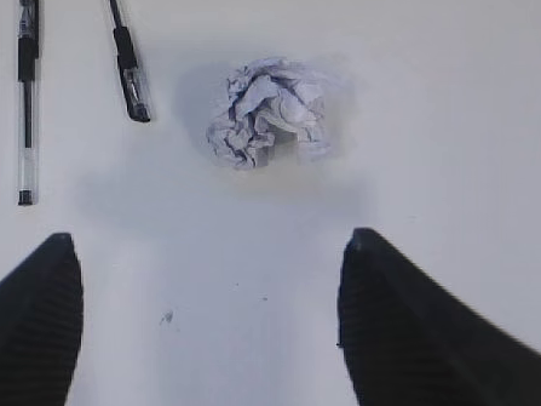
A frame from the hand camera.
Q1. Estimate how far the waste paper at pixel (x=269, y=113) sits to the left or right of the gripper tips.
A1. right 38 millimeters

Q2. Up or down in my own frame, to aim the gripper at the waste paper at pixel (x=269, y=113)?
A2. down

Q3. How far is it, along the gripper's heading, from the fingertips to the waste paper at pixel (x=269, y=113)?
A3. ~195 millimeters

